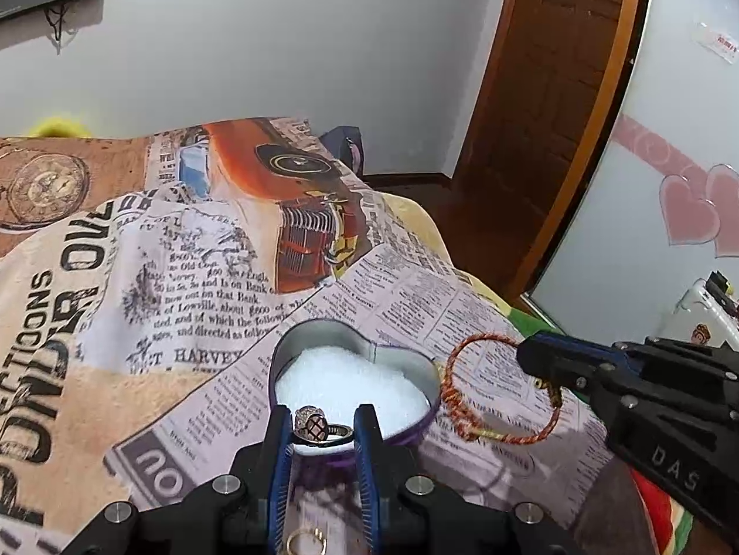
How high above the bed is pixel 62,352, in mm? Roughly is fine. 22
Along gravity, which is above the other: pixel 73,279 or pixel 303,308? pixel 73,279
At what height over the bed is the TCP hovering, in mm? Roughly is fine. 63
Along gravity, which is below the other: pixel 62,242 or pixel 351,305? pixel 351,305
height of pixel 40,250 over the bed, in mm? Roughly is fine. 40
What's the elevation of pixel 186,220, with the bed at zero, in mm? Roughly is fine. 34
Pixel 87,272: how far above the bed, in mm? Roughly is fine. 25
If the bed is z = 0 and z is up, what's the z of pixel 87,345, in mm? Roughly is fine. 21
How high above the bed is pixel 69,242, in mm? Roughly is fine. 40
